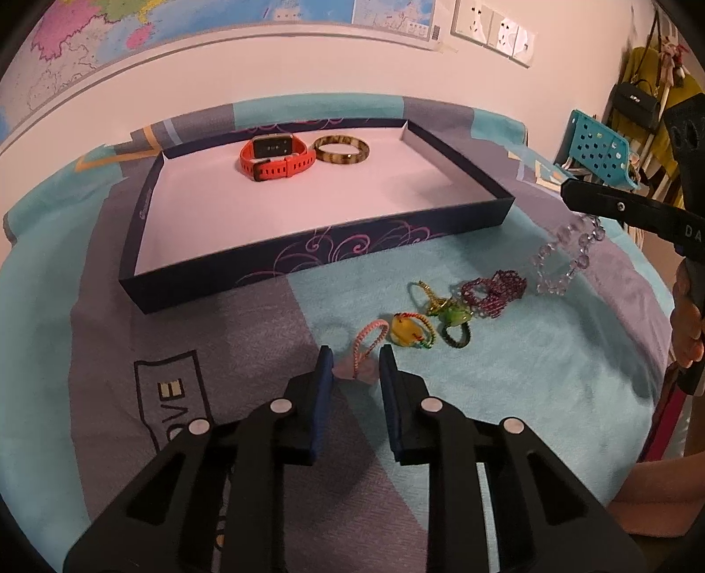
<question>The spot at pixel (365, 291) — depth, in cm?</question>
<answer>16.1 centimetres</answer>
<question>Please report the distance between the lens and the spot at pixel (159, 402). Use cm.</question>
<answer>10.2 centimetres</answer>
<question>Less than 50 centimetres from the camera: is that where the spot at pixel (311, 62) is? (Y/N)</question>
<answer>Y</answer>
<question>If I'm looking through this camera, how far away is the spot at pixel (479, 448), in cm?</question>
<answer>6.3 centimetres</answer>
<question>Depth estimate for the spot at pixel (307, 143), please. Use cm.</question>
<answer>26.8 centimetres</answer>
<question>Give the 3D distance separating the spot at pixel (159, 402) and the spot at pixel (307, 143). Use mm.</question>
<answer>276 millimetres</answer>
